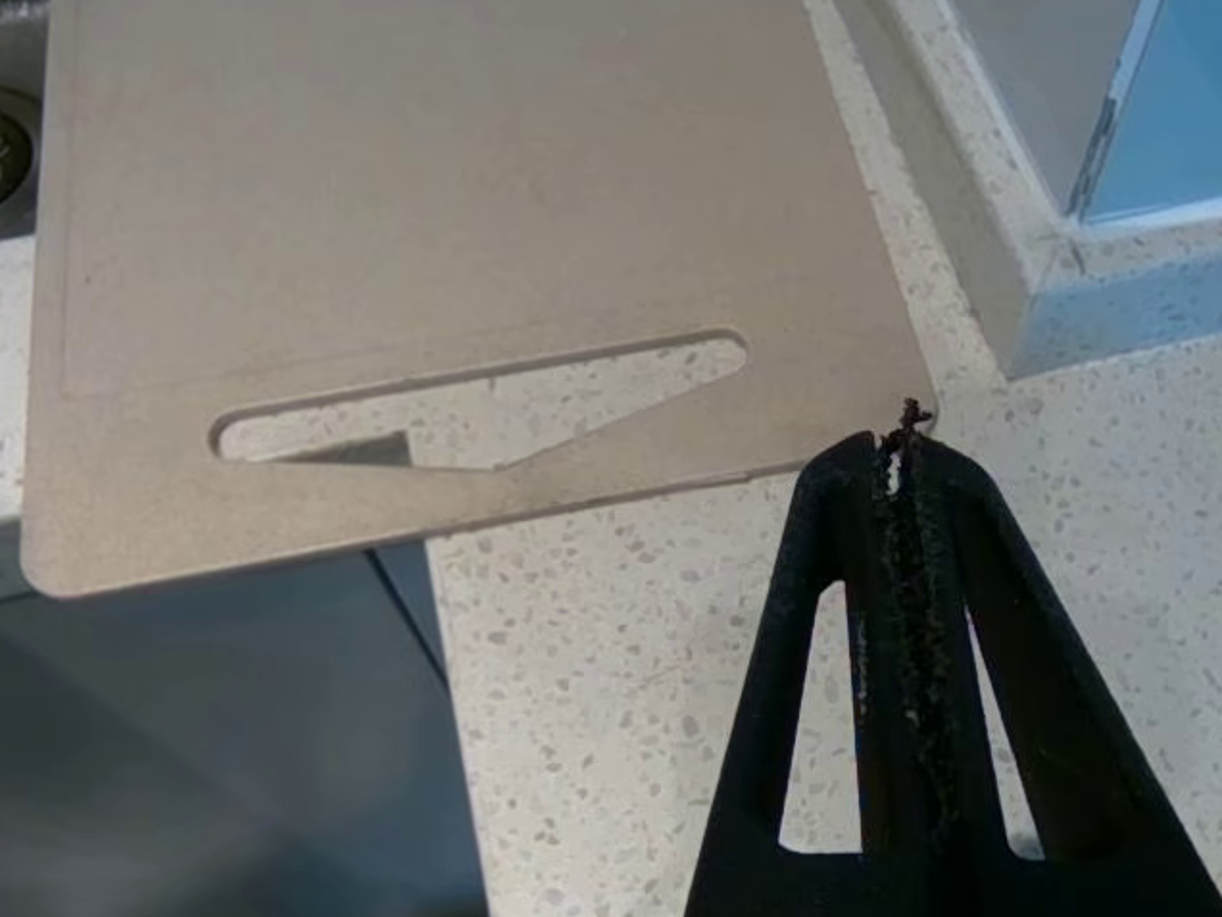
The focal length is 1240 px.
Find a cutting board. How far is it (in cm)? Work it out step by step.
Position in the image: (448, 158)
Endpoints: (43, 210), (869, 210)
Span in the image = 869 − 43 = 826 px
Real span ≈ 25.6 cm
Distance = focal length × real span / span in the image = 1240 × 25.6 / 826 = 38.4 cm
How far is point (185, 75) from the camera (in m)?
0.41
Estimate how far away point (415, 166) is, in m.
0.39
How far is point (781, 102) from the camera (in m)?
0.41
